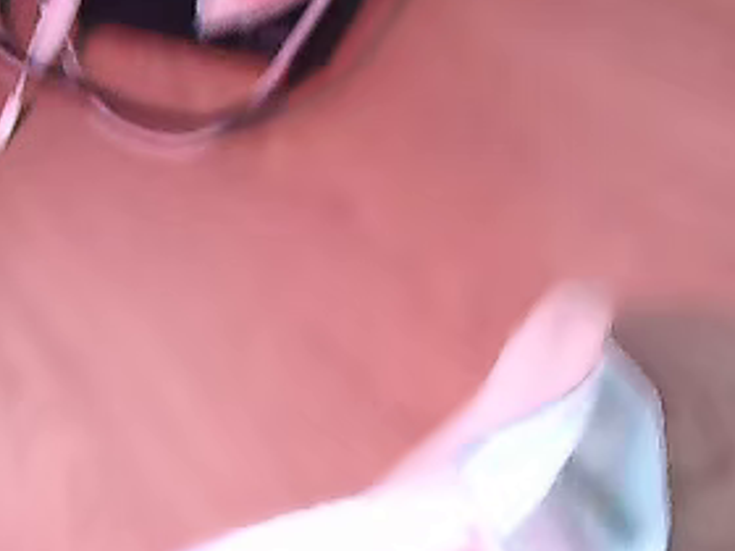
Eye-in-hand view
the surface at 313,400 observed depth (mm) = 464
greater camera distance (the surface at 114,350, the surface at 318,418) = surface at 114,350
the surface at 313,402 vs the surface at 74,526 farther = surface at 74,526
distance from camera to the surface at 177,494 (mm) = 503
depth at the surface at 397,77 (mm) = 500
